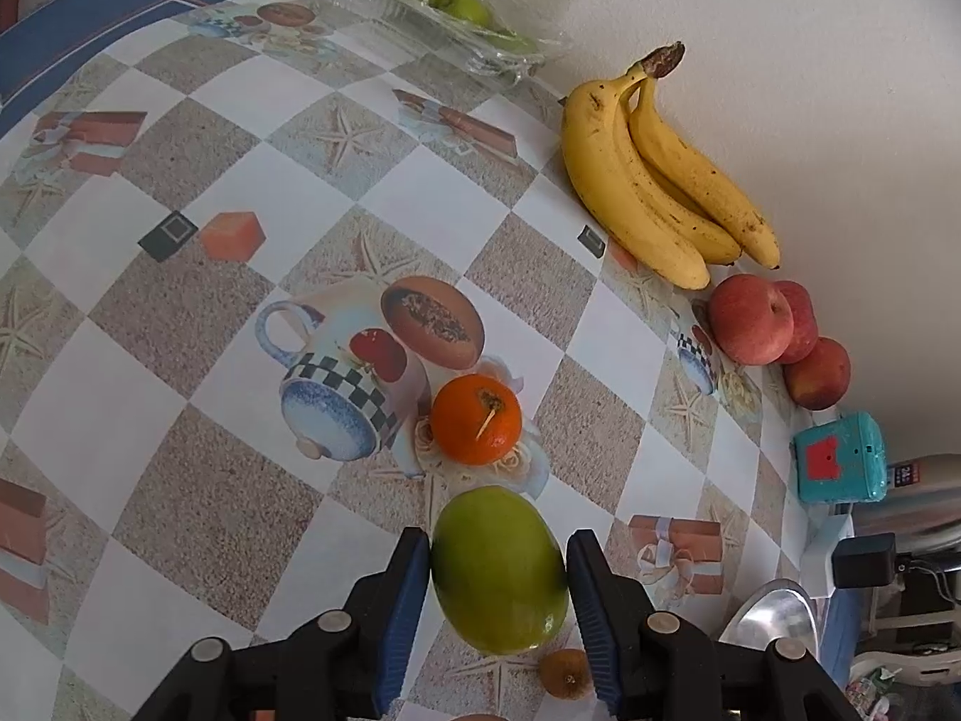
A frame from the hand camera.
### Can I get the width of the orange in mm?
36 mm

### From this vantage point, how far off is the orange in mm?
162 mm

### depth of the brown kiwi
Answer in mm.
164 mm

